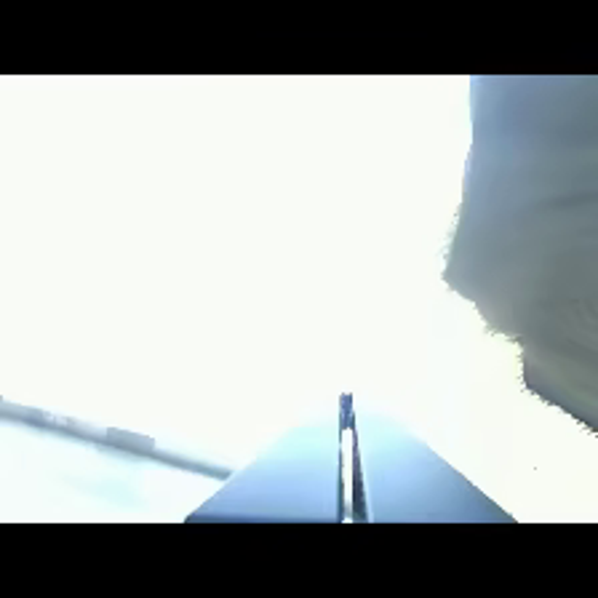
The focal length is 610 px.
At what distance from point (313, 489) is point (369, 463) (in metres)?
0.019

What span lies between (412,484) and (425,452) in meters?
0.015

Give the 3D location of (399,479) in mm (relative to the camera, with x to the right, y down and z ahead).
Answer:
(25, 27, 111)

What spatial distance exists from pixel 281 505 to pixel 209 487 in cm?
33.7

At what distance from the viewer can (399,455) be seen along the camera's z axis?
12.1 centimetres

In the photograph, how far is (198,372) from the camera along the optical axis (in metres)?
0.419

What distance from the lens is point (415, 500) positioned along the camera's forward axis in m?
0.103

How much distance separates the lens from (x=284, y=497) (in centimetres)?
10.4

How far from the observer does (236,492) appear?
0.104 metres

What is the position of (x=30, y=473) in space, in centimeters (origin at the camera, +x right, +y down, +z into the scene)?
(-17.1, 10.6, 45.7)

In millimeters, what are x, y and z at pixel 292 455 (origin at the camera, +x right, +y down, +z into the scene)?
(6, 24, 121)

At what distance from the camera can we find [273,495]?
4.12 inches

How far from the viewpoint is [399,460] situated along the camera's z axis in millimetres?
118

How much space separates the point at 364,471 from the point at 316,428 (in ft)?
0.064

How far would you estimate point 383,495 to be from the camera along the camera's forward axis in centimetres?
10.9

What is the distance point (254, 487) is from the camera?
10.7 centimetres
